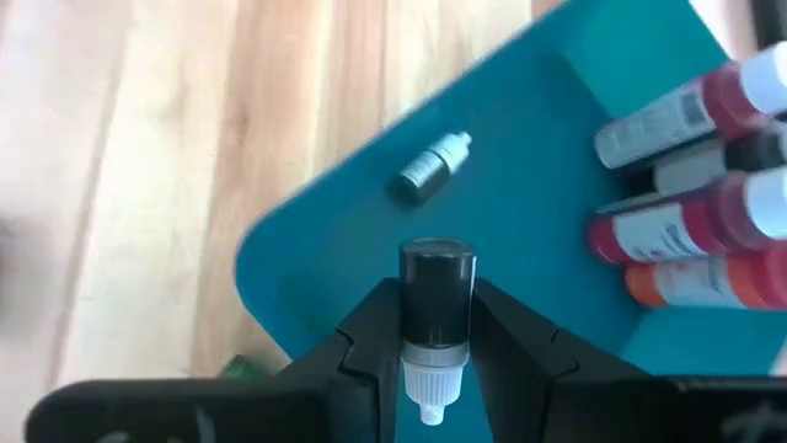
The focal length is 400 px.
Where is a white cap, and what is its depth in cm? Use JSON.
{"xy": [764, 71], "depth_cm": 17.0}
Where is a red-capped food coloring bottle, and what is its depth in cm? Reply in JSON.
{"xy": [739, 281], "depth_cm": 18.0}
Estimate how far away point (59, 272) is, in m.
0.153
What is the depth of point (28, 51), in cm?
16.4
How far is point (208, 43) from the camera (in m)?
0.188
